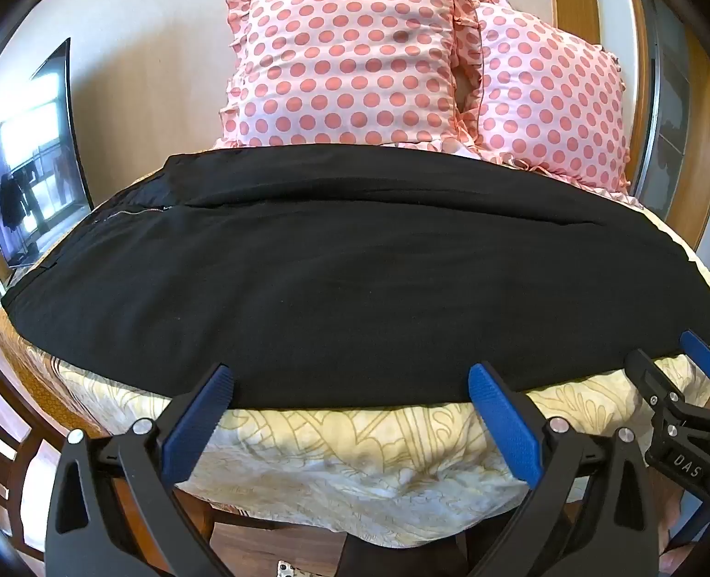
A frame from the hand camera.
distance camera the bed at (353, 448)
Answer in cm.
9.5 cm.
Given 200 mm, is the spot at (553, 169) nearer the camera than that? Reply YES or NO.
NO.
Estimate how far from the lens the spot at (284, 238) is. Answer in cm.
19.8 cm.
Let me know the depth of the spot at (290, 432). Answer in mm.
98 mm.
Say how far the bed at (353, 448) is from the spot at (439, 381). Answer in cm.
4.6 cm.
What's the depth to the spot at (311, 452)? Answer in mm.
96 mm.
